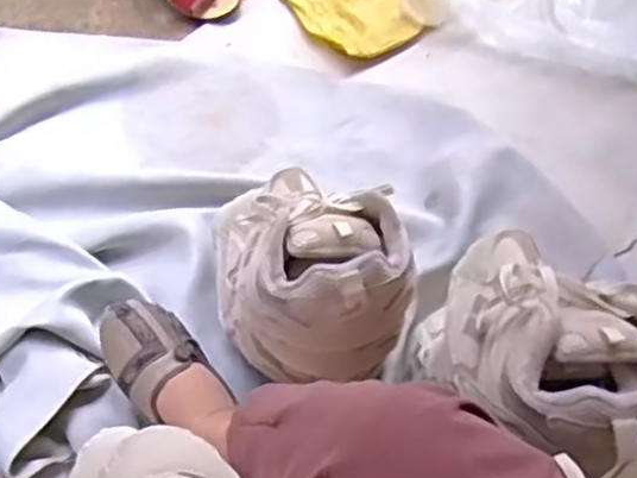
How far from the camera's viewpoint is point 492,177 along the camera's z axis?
3.295ft

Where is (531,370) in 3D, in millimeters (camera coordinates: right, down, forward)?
(142, 89, 568)

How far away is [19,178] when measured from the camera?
0.946 metres

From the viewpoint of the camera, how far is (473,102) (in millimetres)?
1126

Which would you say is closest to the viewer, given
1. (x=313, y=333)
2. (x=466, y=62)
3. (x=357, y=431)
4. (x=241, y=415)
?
(x=357, y=431)

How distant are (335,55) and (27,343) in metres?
0.603

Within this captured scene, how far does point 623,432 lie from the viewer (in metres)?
0.551

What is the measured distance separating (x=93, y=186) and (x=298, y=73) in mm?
348

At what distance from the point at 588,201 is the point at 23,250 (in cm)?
69.0

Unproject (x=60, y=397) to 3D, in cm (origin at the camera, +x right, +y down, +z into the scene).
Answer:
(-25.5, 15.7, 77.0)

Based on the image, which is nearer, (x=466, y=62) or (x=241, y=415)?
(x=241, y=415)

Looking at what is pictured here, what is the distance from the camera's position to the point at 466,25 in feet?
3.902

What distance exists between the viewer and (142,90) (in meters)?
1.084

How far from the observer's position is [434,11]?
3.892 feet

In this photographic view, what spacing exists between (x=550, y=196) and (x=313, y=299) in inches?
19.11

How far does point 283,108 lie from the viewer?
43.08 inches

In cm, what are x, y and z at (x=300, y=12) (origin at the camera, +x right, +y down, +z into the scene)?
(-2.9, -33.9, 121.7)

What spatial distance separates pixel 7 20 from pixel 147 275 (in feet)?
1.817

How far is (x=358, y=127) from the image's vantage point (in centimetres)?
107.0

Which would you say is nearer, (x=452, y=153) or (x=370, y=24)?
(x=452, y=153)

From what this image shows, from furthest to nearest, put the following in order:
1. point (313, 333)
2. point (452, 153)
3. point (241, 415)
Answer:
point (452, 153)
point (313, 333)
point (241, 415)

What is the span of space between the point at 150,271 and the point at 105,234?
69 millimetres

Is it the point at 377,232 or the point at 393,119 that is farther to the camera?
the point at 393,119
